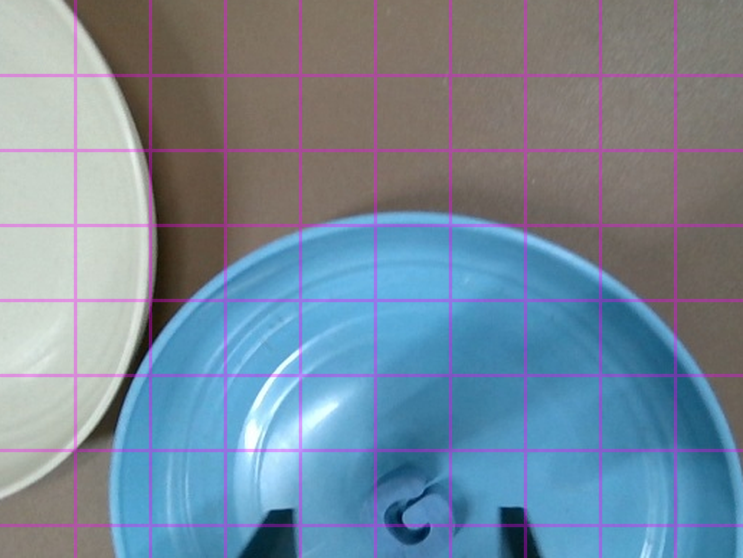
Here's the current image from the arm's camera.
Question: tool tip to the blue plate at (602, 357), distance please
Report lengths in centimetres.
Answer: 8.2

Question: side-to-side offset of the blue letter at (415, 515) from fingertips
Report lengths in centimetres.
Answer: right: 0.5

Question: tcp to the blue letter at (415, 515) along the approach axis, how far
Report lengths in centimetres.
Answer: 1.9

